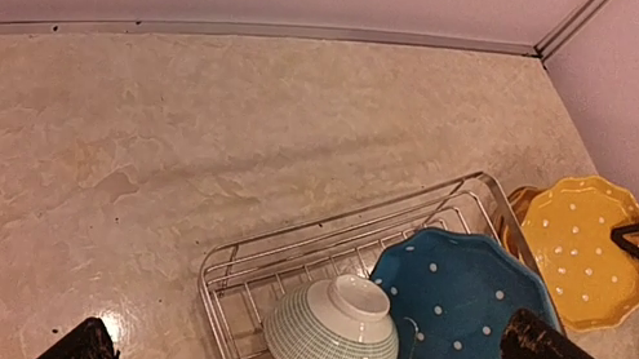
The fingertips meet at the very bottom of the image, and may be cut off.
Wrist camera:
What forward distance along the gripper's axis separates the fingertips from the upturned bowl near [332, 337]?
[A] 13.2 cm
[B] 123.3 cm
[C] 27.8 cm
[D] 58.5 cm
A
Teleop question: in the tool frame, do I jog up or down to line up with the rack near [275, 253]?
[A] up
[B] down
B
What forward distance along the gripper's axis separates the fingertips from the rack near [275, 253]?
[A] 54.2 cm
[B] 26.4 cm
B
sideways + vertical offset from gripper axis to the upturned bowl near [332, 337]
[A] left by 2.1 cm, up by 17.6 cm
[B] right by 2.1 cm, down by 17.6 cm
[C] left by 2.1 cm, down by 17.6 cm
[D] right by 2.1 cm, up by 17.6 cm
B
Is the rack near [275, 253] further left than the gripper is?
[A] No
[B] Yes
B
